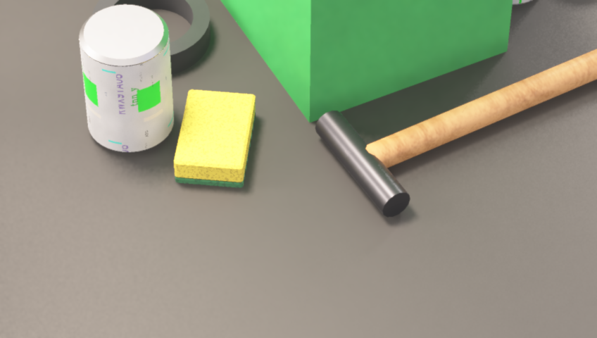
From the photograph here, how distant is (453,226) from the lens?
165.9cm

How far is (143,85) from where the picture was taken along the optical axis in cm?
165.8

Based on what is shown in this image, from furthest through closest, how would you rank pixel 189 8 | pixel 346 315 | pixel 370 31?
pixel 189 8
pixel 370 31
pixel 346 315

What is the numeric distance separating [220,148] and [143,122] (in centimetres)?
6.8

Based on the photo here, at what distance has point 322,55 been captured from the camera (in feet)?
5.547

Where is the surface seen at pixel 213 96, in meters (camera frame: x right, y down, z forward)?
(-0.073, -0.062, 1.726)

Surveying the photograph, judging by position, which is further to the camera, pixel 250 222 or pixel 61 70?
pixel 61 70

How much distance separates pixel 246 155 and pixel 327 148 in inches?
2.85

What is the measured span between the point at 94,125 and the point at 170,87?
0.073m

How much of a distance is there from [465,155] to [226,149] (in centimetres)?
20.6

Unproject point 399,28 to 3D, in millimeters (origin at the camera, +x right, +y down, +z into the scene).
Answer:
(86, -120, 1714)

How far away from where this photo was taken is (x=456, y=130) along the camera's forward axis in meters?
1.710

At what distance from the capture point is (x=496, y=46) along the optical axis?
1793mm

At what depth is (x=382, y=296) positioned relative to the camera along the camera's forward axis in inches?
63.29

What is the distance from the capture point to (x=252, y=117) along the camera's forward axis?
1.719m

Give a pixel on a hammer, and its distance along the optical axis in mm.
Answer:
(441, 129), 1704 mm

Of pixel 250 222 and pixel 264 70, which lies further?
pixel 264 70

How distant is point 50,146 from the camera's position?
67.75 inches
